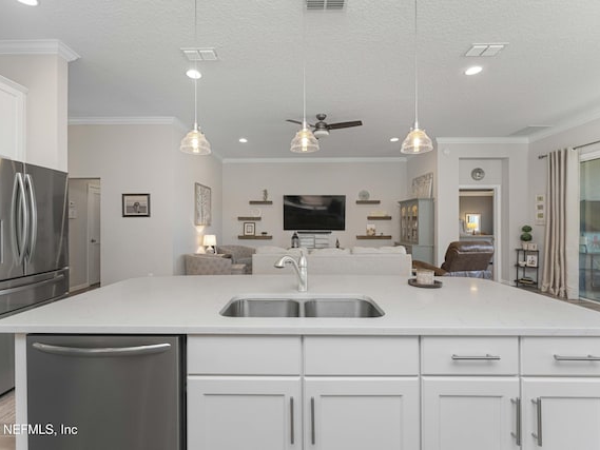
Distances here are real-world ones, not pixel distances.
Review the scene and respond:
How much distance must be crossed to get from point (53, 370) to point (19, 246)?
150cm

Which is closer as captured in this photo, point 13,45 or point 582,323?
point 582,323

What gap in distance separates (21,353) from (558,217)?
263 inches

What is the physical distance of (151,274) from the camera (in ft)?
15.5

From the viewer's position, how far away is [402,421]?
47.6 inches

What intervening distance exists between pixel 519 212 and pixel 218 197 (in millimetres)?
6343

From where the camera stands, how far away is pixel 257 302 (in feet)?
5.77

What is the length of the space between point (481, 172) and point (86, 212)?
781 cm

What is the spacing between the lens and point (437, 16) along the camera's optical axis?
2440mm

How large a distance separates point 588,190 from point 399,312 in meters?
5.38

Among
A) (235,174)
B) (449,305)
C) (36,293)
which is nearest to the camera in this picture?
(449,305)

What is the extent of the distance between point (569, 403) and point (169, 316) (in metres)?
1.62

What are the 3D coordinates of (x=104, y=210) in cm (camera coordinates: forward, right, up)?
(478, -303, 23)

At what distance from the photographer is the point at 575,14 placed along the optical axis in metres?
2.41

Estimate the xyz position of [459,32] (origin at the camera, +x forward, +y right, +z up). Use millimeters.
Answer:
(2635, 1350, 1638)

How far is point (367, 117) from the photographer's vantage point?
472 cm

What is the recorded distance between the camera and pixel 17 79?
277cm

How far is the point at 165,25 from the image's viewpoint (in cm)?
253

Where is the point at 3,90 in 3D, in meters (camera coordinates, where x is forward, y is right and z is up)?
(2.43, -2.34, 1.06)

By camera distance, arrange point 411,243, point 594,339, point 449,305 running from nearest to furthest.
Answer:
point 594,339, point 449,305, point 411,243

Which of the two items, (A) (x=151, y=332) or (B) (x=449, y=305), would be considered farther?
(B) (x=449, y=305)

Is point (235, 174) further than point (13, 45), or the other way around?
point (235, 174)

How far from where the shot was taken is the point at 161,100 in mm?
4064
